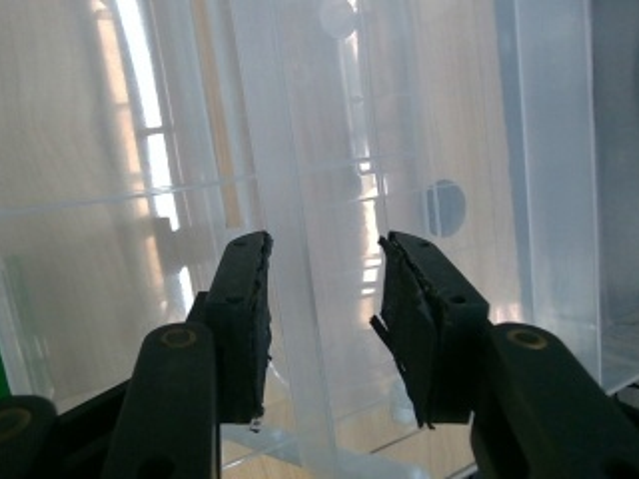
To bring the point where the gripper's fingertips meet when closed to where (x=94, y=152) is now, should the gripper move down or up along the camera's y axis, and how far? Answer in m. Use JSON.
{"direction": "up", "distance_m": 0.059}

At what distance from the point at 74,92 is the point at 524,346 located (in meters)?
0.260

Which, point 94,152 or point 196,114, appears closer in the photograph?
point 94,152

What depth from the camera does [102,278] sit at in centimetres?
24.9

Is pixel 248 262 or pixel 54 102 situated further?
pixel 54 102

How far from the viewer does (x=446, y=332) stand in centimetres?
7.6

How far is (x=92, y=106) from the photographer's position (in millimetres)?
242

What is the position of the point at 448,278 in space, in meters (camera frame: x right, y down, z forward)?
(0.025, 0.008, 0.085)

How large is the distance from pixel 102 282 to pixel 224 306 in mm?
209

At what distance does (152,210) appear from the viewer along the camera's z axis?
259 millimetres

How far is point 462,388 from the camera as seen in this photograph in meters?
0.079

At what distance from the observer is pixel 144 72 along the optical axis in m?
0.253

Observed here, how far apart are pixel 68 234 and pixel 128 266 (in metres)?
0.038

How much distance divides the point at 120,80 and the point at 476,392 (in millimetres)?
254

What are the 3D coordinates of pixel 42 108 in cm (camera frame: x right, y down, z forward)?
(-15.4, -7.3, 23.0)

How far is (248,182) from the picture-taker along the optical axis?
0.285 meters

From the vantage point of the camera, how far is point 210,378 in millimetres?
59

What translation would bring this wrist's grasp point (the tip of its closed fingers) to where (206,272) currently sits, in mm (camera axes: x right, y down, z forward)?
(-74, 13, 162)

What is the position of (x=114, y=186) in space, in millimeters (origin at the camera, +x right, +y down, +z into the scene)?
(-122, -31, 249)

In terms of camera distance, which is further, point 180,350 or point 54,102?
point 54,102

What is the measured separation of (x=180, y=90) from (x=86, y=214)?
94 millimetres

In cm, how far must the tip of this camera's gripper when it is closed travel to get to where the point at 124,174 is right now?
18.8

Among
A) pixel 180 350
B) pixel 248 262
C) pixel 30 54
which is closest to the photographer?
pixel 180 350

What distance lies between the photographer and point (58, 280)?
238mm

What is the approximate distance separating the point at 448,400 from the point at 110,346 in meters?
0.233

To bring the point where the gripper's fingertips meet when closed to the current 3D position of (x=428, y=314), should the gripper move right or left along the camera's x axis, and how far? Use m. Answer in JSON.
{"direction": "right", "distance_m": 0.019}

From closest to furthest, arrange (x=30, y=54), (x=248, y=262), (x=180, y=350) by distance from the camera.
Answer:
1. (x=180, y=350)
2. (x=248, y=262)
3. (x=30, y=54)
